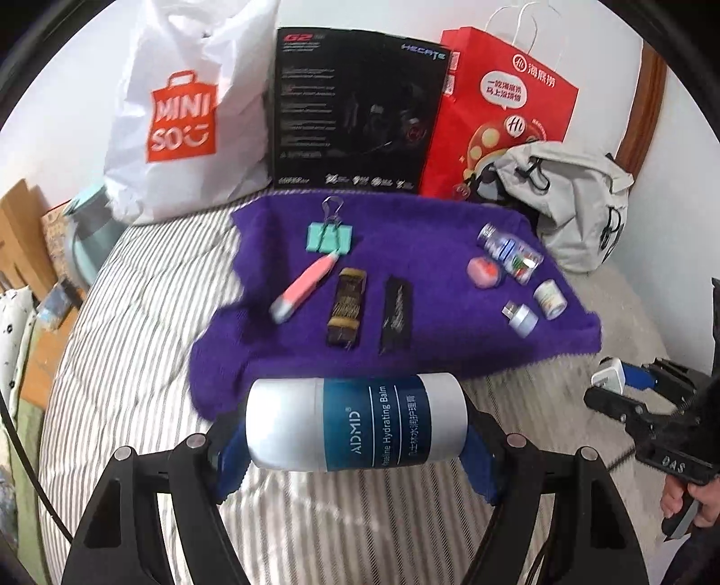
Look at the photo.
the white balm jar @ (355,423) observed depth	8.2 cm
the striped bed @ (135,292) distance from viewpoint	21.9 cm
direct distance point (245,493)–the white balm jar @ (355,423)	11.7 cm
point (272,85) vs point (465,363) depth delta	5.5 cm
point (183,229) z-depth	28.6 cm
